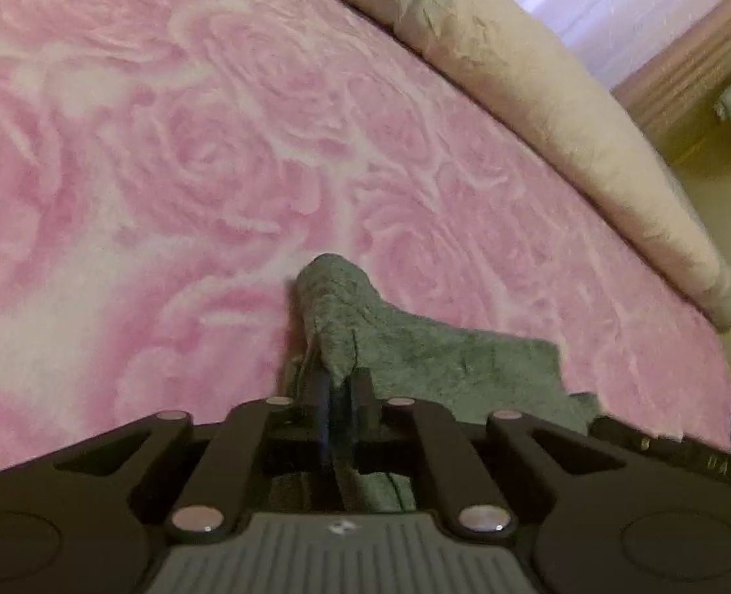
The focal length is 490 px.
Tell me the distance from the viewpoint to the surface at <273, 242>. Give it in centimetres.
20.5cm.

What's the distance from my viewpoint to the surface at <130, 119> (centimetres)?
18.4cm.

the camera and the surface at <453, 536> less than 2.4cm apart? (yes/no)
No.

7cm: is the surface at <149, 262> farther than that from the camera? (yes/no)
Yes.

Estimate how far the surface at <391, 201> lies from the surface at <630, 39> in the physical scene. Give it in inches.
73.5in.

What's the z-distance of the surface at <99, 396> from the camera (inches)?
4.8in.

